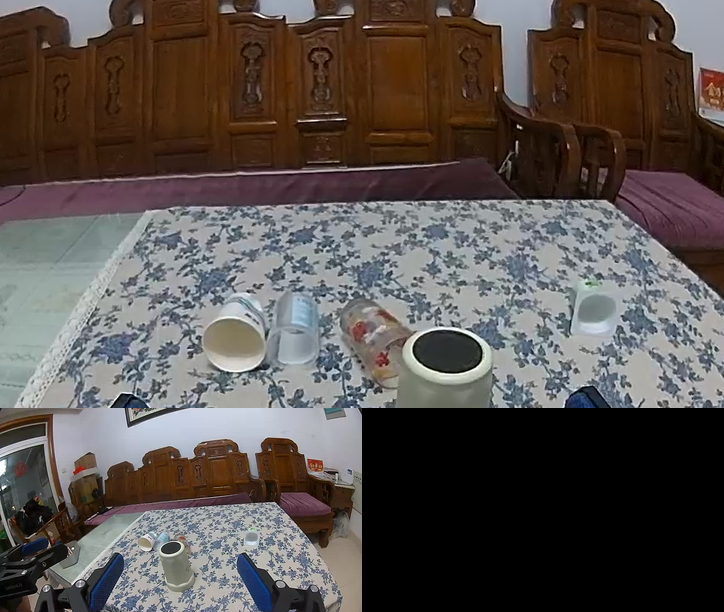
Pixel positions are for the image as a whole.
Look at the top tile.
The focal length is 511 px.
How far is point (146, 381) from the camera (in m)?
0.526
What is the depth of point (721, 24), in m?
1.522
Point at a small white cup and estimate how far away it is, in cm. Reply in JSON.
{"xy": [593, 308], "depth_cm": 59.7}
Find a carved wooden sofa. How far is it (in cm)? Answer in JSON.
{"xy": [227, 102], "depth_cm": 157.5}
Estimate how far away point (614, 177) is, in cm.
109.9
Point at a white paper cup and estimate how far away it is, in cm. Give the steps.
Location: (238, 333)
Edge pixels: (235, 295), (235, 373)
Size in pixels = 373 - 295 = 78 px
Real size ≈ 9.0 cm
Distance from the camera = focal length · real size / size in pixels = 511 · 9.0 / 78 = 59.0 cm
